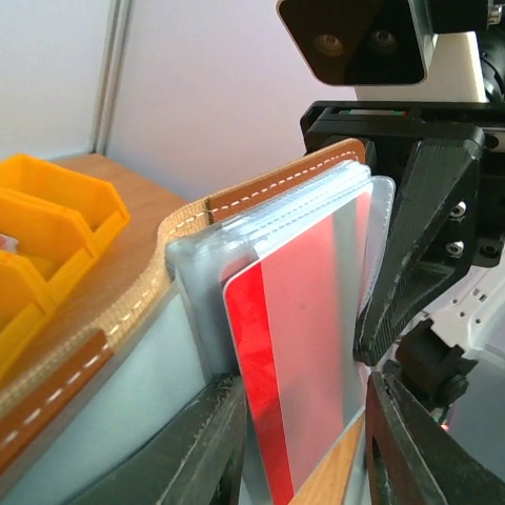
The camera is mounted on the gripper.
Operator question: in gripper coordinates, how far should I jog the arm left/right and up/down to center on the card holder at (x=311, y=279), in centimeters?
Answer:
Go 0.1 cm to the right and 2.1 cm up.
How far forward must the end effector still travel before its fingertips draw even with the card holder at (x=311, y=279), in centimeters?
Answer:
Still 1.7 cm.
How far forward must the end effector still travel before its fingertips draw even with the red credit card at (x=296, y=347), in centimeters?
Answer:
Still 1.1 cm.
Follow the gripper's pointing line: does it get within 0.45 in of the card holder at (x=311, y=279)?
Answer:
no
